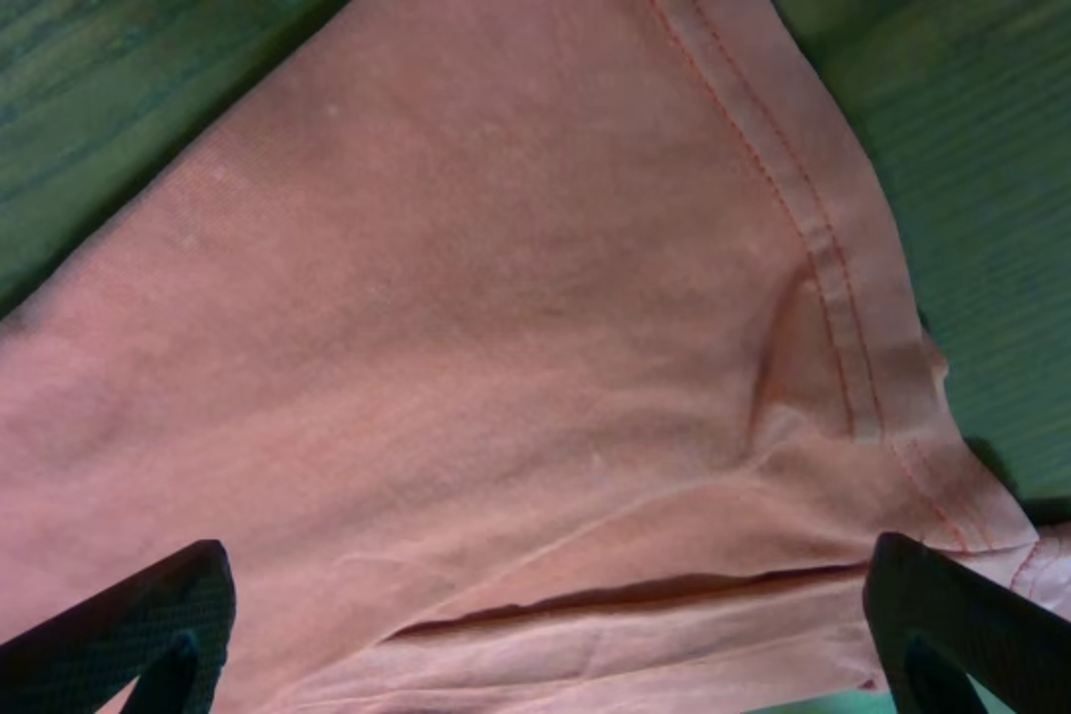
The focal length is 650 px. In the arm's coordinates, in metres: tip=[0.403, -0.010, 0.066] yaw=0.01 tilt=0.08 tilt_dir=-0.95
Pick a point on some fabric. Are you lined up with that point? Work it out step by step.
Fabric: pixel (480, 348)
Where the gripper would land: (530, 346)
Gap right in the picture ≈ -0.012 m
Gap up in the picture ≈ -0.001 m
Picture right, in the arm's axes = (cos(yaw), sin(yaw)) = (cos(0.01), sin(0.01)) = (1.000, 0.010)
Picture up, in the arm's axes = (-sin(yaw), cos(yaw)) = (-0.010, 1.000)
Move = gap right × picture right + gap up × picture up = -0.012 × (1.000, 0.010) + (-0.001) × (-0.010, 1.000) = (-0.012, -0.001) m
Target = tip + move = (0.403, -0.010) + (-0.012, -0.001) = (0.391, -0.011) m
Distance to move = √((-0.012)² + (-0.001)²) = 0.012 m
Lined up (within 0.02 m)? 0.012 < 0.02, so yes
